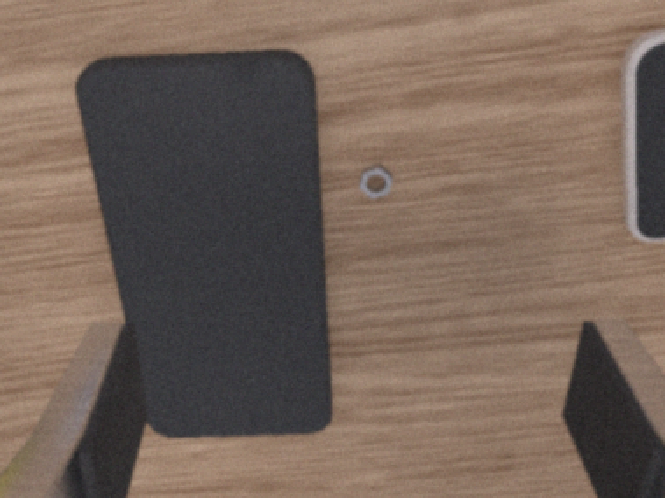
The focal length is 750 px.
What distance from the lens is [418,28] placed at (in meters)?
0.228

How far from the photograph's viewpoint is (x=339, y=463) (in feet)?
1.041

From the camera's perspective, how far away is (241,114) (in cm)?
23.2

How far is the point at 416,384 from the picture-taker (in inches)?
11.67

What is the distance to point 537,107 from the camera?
240 mm

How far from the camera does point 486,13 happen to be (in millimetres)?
226

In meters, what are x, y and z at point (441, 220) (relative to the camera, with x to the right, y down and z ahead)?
(0.038, -0.010, 0.260)

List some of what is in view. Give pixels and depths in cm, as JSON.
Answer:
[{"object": "phone", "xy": [216, 235], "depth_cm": 25.3}, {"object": "nut", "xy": [376, 190], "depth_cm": 25.1}]

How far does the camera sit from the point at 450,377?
0.295 meters

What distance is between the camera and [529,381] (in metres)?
0.296

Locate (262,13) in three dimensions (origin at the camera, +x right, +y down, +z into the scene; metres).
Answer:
(-0.021, -0.071, 0.225)
